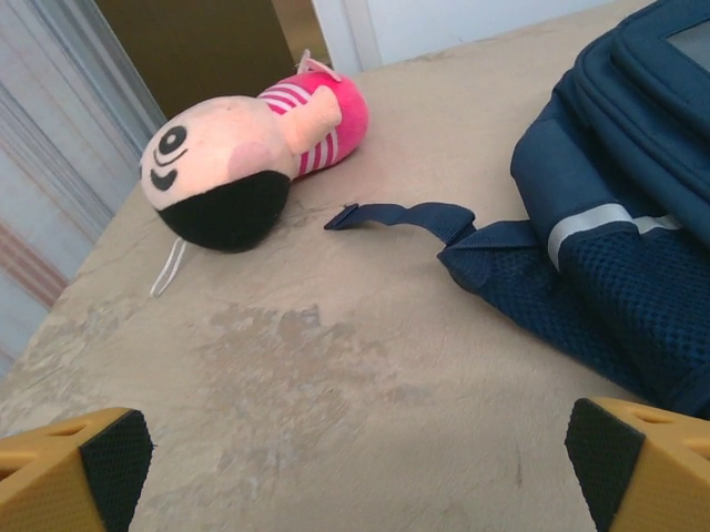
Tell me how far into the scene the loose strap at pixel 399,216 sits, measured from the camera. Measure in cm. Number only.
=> 25
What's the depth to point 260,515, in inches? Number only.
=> 7
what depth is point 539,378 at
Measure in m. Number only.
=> 0.18
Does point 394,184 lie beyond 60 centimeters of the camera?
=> No.
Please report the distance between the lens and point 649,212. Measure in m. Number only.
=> 0.18
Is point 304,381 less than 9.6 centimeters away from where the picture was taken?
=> No.
